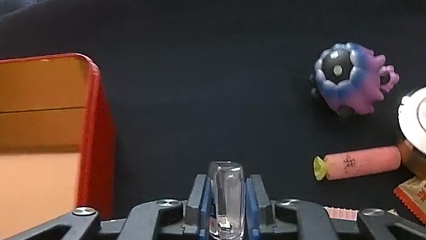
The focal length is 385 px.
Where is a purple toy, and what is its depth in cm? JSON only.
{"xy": [351, 79], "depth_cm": 24.5}
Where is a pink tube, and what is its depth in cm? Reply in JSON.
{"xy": [354, 163], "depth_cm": 23.4}
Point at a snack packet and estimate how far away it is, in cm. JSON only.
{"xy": [418, 191], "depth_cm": 22.6}
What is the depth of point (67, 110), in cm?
25.5
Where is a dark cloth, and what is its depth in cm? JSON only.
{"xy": [231, 37], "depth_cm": 32.5}
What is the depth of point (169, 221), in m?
0.101
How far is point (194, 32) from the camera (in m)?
0.324
